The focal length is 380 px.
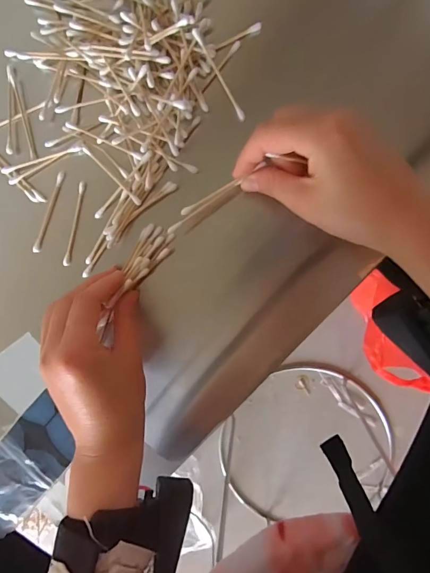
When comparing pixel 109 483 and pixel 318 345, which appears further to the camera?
pixel 318 345

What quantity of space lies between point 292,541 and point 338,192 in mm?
331

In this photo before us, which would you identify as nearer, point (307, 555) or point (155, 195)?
point (155, 195)

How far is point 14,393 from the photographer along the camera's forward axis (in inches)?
13.77

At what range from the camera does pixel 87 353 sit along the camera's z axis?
0.838 ft

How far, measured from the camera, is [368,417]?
2.533 feet

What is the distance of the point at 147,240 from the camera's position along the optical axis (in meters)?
0.31

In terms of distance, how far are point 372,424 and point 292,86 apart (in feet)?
2.14

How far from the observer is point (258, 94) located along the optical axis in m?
0.47

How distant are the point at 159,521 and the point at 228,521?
604 millimetres

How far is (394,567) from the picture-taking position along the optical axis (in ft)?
0.99

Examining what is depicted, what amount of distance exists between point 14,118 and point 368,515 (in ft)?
1.50

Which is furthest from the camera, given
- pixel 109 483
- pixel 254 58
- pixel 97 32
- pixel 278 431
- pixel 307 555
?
pixel 278 431

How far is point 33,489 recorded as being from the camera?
35.3 centimetres

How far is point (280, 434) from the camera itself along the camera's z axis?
2.619 feet

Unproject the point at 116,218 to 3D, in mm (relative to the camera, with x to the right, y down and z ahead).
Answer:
(-80, -55, 310)

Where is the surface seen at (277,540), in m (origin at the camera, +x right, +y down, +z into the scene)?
(0.061, 0.246, 0.368)

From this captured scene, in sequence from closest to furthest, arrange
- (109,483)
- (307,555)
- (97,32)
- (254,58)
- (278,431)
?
(109,483), (97,32), (307,555), (254,58), (278,431)

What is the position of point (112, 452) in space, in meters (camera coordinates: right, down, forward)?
(-0.071, 0.116, 0.265)

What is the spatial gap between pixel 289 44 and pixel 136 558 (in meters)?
0.51

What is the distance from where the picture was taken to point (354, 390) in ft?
2.51

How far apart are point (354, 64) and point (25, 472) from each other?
533 mm

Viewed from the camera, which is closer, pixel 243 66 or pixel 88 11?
pixel 88 11
